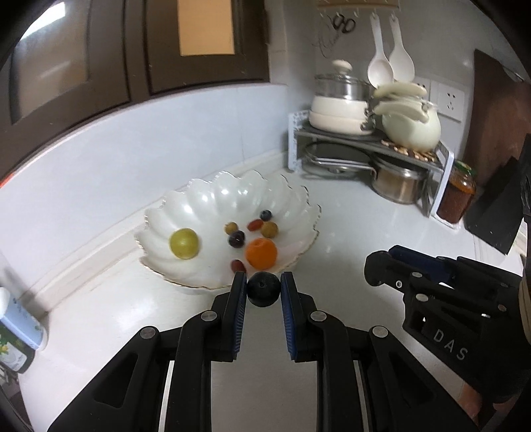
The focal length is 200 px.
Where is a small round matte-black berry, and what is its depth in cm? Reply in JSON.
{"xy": [263, 288], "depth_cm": 11.7}
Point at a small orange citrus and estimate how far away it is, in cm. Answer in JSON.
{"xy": [261, 253], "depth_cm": 27.6}
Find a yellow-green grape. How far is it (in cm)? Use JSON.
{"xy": [184, 243], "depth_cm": 29.1}
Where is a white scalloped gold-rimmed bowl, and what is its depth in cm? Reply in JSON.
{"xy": [206, 206], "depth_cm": 39.9}
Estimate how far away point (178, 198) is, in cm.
37.1
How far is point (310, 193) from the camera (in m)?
0.47
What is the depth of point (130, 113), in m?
0.25
